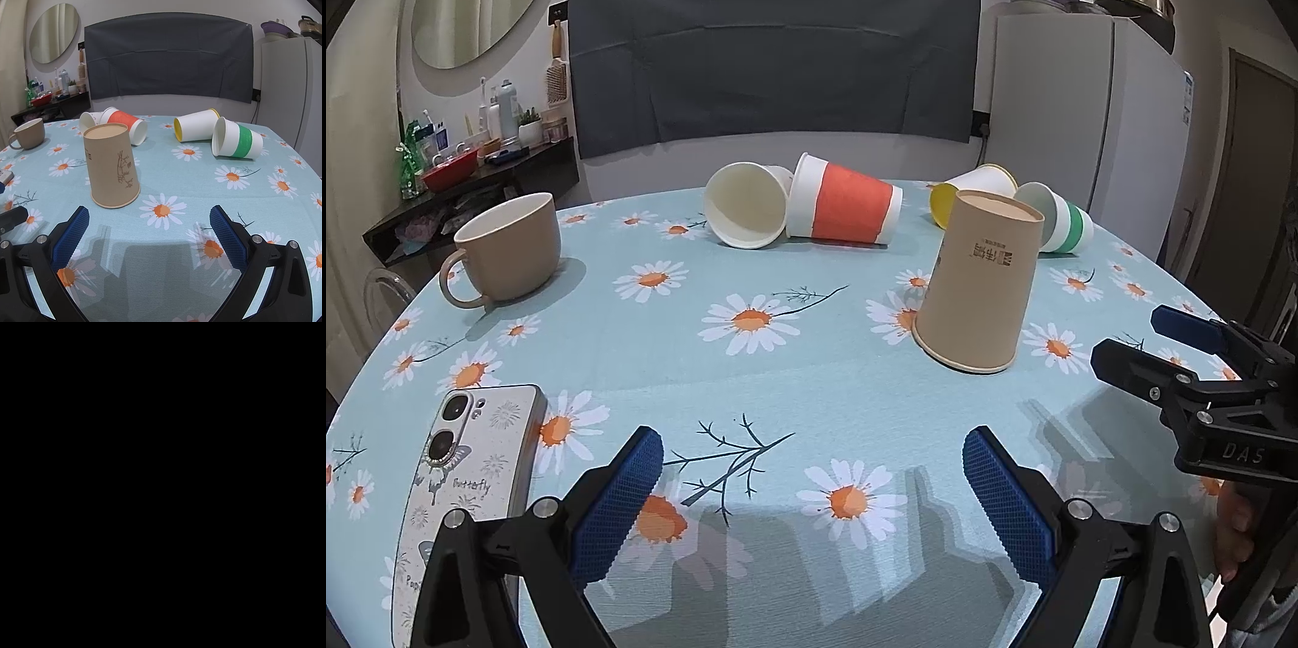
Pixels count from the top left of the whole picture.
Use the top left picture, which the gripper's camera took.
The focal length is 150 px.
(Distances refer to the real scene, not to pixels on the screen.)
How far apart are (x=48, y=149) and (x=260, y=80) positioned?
3.971 ft

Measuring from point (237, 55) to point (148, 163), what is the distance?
0.99 metres

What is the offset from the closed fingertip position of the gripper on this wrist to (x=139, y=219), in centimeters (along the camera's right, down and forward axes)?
(-1.3, 2.6, 3.3)

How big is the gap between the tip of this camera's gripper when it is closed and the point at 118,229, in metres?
0.05

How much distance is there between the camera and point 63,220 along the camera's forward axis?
0.487 feet

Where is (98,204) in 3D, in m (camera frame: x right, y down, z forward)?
(-0.077, 0.053, 0.173)

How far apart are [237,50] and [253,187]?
979 millimetres

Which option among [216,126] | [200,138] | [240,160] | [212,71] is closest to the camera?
[240,160]

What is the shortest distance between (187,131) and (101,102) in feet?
3.04

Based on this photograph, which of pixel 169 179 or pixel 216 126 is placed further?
pixel 216 126

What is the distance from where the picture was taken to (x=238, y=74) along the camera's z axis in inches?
31.11

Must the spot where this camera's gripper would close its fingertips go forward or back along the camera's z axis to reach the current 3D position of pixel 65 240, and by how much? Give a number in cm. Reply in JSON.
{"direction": "back", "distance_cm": 6.2}

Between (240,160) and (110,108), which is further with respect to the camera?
(110,108)

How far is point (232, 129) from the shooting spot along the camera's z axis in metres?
0.24

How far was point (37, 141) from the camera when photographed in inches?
12.63

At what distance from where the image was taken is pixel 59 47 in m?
0.74

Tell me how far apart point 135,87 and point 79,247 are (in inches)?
38.90

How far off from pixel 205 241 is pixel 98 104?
3.681ft

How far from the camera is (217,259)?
11.8cm

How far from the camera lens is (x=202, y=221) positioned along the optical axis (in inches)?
6.27

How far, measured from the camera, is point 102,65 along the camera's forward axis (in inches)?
33.30

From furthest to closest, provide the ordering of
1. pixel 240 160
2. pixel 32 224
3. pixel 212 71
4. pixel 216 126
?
1. pixel 212 71
2. pixel 216 126
3. pixel 240 160
4. pixel 32 224

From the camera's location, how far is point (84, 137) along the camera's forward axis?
0.469 ft

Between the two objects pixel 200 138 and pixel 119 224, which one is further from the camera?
pixel 200 138

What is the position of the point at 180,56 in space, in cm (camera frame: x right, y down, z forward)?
(13.5, -64.8, 78.1)

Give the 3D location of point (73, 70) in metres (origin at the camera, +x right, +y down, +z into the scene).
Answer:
(-0.634, -0.686, 0.853)

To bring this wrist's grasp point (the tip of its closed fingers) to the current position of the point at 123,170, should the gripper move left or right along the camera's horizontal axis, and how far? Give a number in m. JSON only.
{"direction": "left", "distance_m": 0.030}
